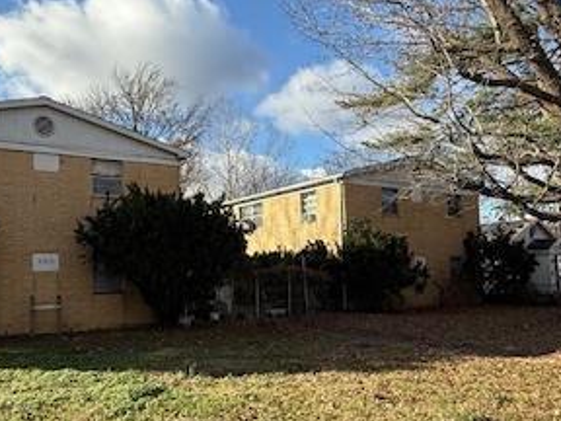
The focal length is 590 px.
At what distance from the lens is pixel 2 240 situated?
1249cm

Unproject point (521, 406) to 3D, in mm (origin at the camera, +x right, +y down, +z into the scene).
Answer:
(2340, 1962, 6172)

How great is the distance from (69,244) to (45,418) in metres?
8.74

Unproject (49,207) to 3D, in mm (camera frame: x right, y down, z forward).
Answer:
(-5420, -63, 13251)

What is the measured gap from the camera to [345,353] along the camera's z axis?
9.74 metres

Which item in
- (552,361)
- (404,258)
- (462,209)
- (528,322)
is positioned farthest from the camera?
(462,209)

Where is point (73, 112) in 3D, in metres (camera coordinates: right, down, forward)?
(-5.00, -2.34, 13.78)

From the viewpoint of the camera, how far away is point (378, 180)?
20.8 m

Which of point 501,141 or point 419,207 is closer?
point 501,141

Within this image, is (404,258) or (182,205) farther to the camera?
(404,258)

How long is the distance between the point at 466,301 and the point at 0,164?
656 inches

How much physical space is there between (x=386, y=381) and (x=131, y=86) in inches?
1119

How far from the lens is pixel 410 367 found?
27.7ft

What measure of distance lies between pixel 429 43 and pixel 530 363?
18.5 ft

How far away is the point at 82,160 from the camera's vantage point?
13.9 m

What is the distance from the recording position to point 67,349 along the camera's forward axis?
9.90m

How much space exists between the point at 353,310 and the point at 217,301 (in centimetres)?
490

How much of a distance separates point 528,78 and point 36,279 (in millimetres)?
11171

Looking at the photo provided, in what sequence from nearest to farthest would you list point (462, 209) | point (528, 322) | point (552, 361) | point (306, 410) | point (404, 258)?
point (306, 410), point (552, 361), point (528, 322), point (404, 258), point (462, 209)

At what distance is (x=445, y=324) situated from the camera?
1507 cm

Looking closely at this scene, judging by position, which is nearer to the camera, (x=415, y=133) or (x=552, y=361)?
(x=552, y=361)

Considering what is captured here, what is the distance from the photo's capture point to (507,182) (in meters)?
12.2

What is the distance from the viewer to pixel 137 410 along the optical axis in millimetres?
5566
